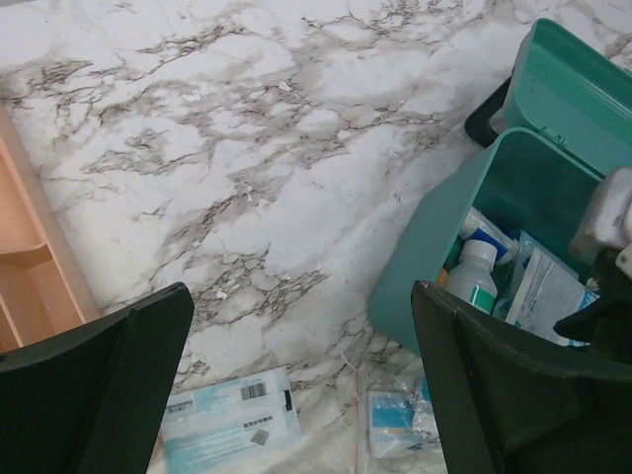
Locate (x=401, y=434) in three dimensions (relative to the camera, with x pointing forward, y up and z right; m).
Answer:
(0.310, -0.155, 0.066)

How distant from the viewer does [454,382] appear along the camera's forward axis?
4.21 inches

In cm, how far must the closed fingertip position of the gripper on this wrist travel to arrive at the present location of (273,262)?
18.4

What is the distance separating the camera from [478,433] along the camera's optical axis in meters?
0.092

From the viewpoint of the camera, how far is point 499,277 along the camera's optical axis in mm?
359

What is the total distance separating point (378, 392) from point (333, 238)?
136 mm

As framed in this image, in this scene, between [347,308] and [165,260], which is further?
[347,308]

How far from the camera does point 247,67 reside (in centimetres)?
36.7

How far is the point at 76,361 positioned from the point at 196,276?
9.49 inches

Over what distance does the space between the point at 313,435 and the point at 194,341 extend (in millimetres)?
121

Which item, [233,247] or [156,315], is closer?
[156,315]

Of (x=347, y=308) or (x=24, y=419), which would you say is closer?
(x=24, y=419)

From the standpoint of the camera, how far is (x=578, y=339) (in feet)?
0.945

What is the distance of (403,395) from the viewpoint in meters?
0.323

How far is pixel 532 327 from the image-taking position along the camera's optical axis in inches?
12.61

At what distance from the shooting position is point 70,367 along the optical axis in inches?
3.01

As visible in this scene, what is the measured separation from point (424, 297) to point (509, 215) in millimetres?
253

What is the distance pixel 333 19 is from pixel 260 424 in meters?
0.392

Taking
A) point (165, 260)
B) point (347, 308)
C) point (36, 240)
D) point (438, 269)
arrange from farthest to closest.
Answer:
point (347, 308) → point (165, 260) → point (36, 240) → point (438, 269)

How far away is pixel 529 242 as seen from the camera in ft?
1.152

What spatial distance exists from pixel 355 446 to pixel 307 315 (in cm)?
11.2

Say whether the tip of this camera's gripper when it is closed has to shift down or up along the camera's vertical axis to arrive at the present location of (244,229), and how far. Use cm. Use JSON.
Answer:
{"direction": "up", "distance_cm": 2.9}

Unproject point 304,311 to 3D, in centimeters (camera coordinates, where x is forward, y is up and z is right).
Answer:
(32.7, -5.8, -1.3)

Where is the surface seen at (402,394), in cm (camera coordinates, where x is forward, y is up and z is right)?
(32.4, -12.8, 6.9)

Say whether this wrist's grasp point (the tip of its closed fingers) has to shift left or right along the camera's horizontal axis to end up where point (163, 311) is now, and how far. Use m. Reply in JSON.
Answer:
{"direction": "left", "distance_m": 0.043}

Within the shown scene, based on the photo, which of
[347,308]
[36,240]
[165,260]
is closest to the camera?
[36,240]

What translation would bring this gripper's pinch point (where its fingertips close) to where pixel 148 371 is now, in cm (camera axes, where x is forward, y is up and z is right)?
(-3.8, -1.9, -4.2)
